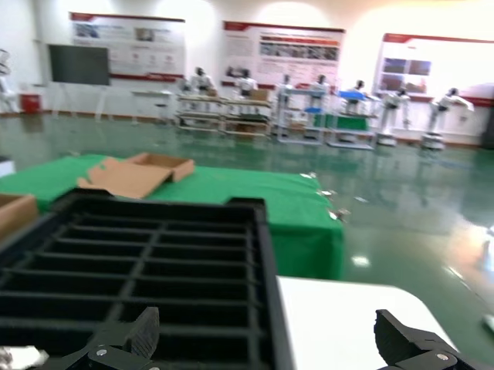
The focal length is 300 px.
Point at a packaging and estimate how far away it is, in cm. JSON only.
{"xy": [181, 167], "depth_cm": 122.2}
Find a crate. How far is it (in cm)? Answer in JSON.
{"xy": [103, 258], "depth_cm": 38.3}
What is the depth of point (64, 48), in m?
6.559
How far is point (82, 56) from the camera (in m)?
6.584
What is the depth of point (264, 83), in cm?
662.0
